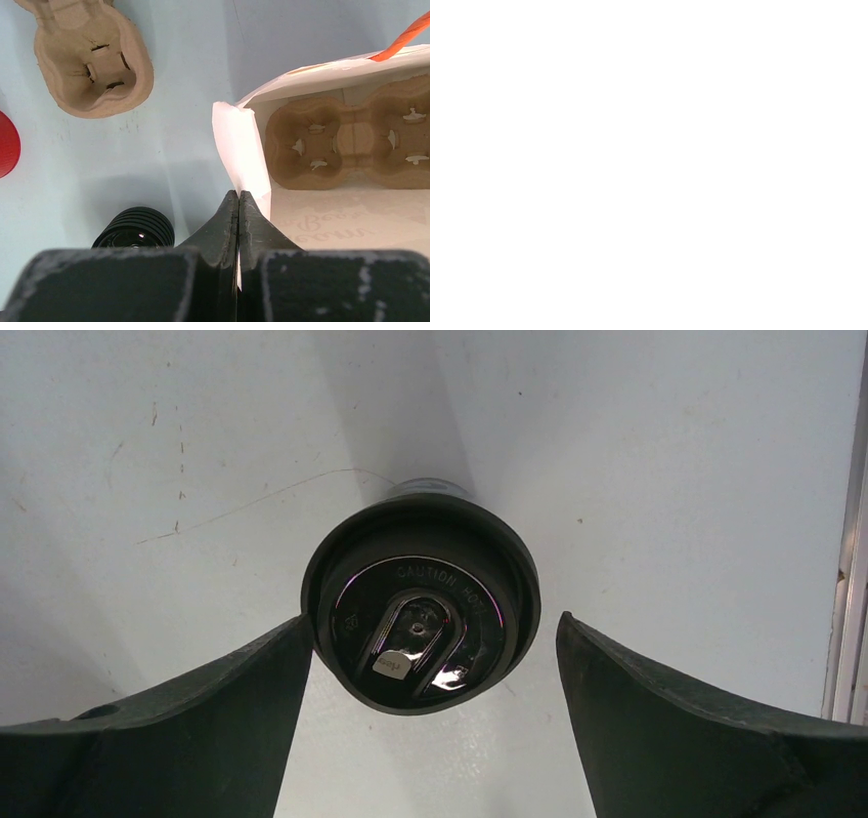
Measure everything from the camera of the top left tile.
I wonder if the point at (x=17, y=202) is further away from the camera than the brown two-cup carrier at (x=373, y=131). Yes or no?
Yes
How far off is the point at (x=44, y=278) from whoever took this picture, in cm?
3.3 cm
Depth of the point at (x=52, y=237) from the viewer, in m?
0.431 m
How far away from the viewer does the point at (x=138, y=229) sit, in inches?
13.5 in
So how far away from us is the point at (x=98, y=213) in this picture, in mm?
420 mm
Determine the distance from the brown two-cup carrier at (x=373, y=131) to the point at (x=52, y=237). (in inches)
17.3 in
